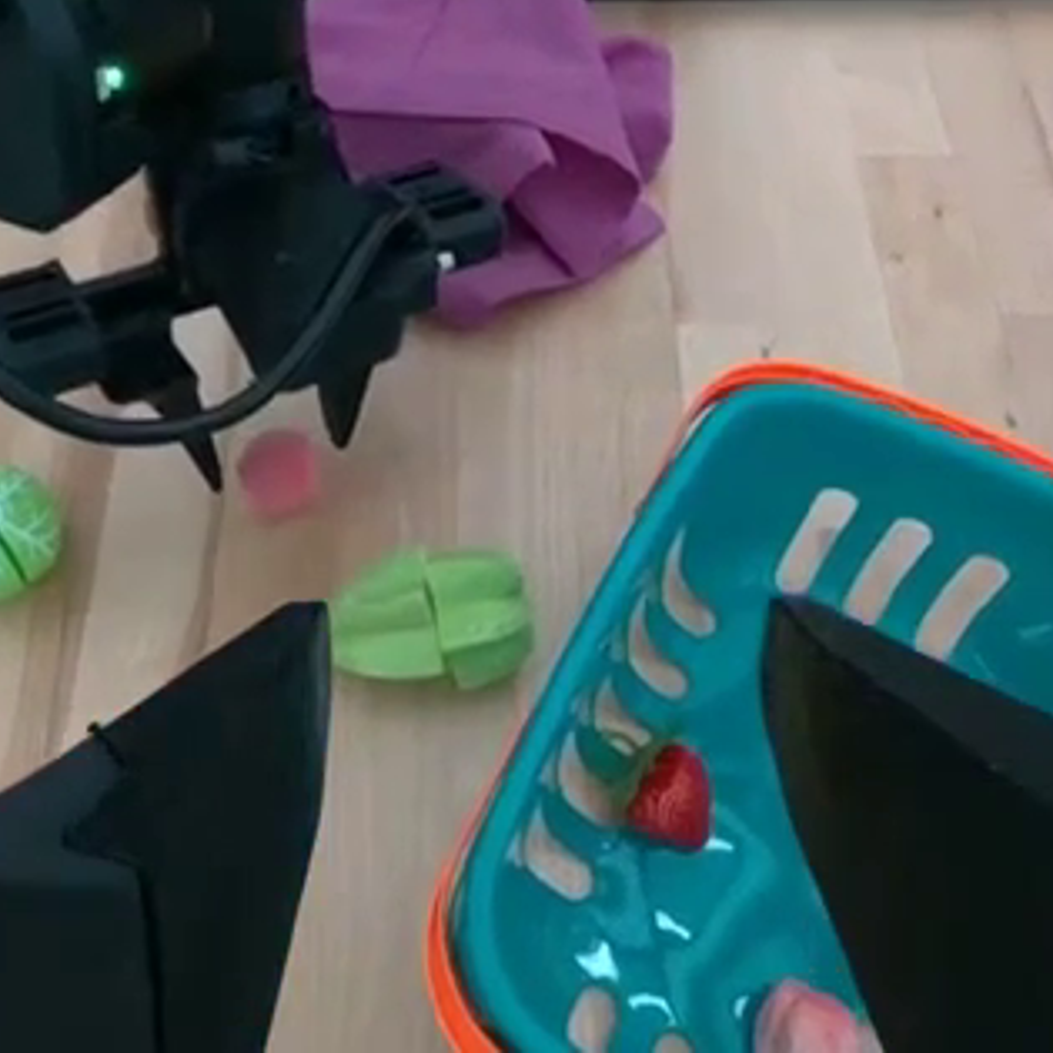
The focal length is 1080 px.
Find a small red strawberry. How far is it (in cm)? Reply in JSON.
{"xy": [670, 800], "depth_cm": 35.1}
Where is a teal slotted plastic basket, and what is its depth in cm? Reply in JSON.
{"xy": [1017, 596], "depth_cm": 36.0}
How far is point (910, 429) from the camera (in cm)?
33.9
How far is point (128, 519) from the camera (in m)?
0.432
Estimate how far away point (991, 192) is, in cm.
50.0
